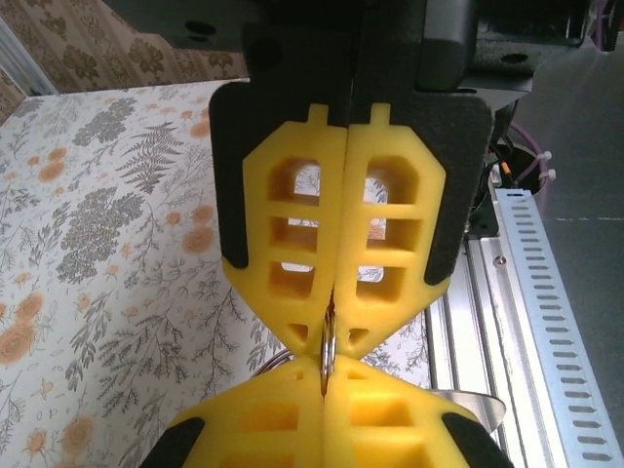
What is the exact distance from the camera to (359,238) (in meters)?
0.079

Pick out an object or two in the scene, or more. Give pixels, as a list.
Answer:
- keyring [326,349]

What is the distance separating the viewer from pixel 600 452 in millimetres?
281

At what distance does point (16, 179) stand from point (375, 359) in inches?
23.46

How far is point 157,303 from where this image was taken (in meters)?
0.411

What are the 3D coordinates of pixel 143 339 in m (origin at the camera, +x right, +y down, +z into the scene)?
(-0.175, 0.108, 0.386)

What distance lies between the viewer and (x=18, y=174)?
22.94 inches

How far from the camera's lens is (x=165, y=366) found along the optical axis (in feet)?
1.203

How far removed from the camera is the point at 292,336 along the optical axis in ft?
0.299

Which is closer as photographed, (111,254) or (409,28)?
(409,28)

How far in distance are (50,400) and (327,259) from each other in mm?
410

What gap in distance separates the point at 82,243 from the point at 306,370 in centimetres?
49.4

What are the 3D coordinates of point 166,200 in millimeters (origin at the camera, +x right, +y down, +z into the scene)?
(-198, -46, 504)

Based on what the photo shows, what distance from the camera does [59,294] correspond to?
1.425 ft

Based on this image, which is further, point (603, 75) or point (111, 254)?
point (603, 75)

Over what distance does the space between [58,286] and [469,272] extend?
46.5cm

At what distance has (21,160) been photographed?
0.604 meters

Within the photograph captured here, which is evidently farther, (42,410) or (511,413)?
(42,410)
